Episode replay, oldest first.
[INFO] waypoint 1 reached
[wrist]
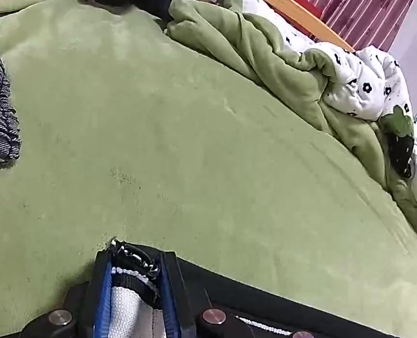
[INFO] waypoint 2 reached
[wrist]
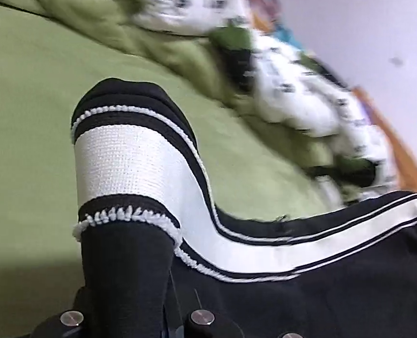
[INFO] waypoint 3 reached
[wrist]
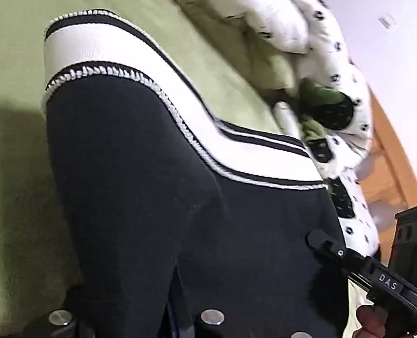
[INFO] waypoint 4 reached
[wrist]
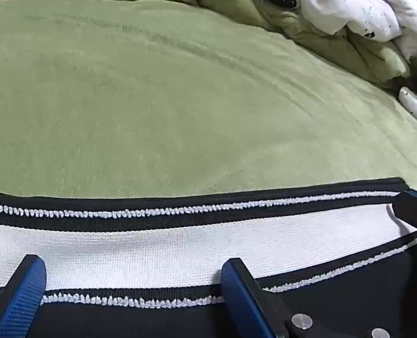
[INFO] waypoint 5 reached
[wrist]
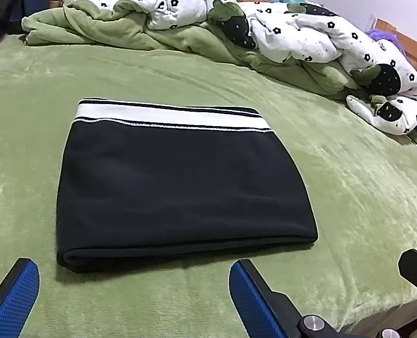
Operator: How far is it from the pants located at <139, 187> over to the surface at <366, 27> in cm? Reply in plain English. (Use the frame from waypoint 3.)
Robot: Around 213.0cm.
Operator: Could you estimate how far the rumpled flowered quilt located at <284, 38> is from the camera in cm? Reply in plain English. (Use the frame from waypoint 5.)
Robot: Around 87.0cm.
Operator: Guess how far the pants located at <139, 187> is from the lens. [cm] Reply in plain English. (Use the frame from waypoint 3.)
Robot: Depth: 11.1cm.
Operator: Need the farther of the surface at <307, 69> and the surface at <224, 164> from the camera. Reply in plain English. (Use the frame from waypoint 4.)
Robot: I'd go with the surface at <307, 69>.
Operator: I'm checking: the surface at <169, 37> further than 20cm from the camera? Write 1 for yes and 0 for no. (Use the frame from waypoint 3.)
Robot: 1
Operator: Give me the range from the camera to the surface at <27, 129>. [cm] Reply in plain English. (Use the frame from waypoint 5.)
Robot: Depth: 42.2cm.
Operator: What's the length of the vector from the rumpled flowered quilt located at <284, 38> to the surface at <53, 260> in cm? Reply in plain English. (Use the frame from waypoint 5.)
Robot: I'd say 89.4cm.
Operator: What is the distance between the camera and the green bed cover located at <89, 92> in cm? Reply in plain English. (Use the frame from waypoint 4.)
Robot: About 24.6cm from the camera.
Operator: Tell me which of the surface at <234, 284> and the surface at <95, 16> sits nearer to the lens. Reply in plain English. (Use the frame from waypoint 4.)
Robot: The surface at <234, 284>, by the look of it.
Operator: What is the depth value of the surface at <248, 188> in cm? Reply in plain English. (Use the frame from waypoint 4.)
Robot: Close to 22.4cm.
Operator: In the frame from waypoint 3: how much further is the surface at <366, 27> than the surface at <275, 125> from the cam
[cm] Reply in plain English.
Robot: Depth difference is 88.9cm.
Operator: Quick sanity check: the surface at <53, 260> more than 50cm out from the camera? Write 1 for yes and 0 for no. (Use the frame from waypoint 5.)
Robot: 0
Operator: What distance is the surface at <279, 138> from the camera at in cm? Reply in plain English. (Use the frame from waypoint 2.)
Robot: Somewhere near 87.0cm.
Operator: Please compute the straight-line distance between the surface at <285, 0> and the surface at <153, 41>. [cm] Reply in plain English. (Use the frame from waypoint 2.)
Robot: Best guess: 247.8cm.
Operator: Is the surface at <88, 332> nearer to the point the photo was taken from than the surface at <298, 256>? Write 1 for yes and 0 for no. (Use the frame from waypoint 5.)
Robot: 1
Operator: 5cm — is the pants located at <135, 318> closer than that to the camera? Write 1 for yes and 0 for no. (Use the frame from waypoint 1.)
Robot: 0
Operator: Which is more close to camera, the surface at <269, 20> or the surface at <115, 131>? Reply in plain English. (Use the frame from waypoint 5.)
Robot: The surface at <115, 131>.
